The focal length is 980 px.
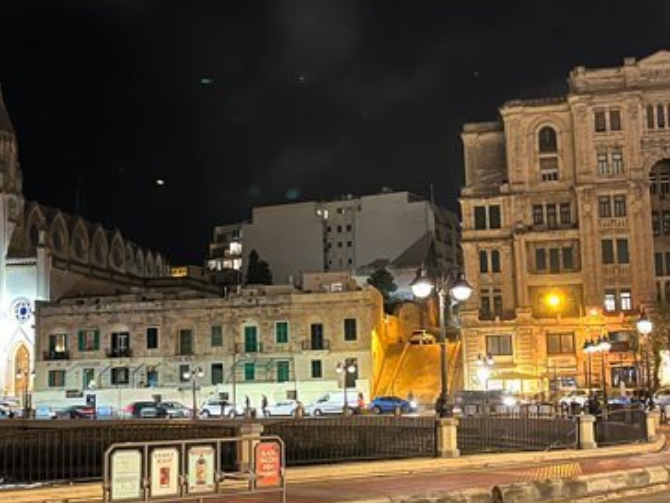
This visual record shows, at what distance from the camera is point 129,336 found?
73821 millimetres

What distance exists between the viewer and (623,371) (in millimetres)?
75403

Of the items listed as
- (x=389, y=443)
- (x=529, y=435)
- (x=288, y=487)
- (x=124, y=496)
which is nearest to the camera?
(x=124, y=496)

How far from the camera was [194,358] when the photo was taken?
236 ft

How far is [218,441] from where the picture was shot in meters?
12.5

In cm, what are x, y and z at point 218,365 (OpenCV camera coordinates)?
(-864, 844, 7152)

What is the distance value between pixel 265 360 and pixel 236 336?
2.84 meters

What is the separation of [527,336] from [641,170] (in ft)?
56.3

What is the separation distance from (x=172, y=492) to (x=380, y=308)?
62.9 meters

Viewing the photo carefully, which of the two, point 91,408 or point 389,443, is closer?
point 389,443

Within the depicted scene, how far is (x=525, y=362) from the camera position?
2952 inches

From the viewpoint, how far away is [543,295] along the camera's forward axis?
79.1m

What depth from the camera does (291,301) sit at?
7059cm

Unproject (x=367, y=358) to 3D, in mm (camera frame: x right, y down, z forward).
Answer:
(2234, 7523, 68831)

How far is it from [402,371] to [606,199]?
21.8 m

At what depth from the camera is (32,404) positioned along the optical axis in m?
74.8

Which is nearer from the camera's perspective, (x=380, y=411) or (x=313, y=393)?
(x=380, y=411)

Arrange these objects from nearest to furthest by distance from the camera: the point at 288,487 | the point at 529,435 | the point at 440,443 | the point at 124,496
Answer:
the point at 124,496
the point at 288,487
the point at 440,443
the point at 529,435

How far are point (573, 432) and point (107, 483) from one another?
20936 millimetres

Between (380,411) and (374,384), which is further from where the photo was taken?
(374,384)

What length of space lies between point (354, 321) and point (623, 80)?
31501 mm

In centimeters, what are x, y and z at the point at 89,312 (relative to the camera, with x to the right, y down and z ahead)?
(-1924, 476, 7524)

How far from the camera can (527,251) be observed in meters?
81.2
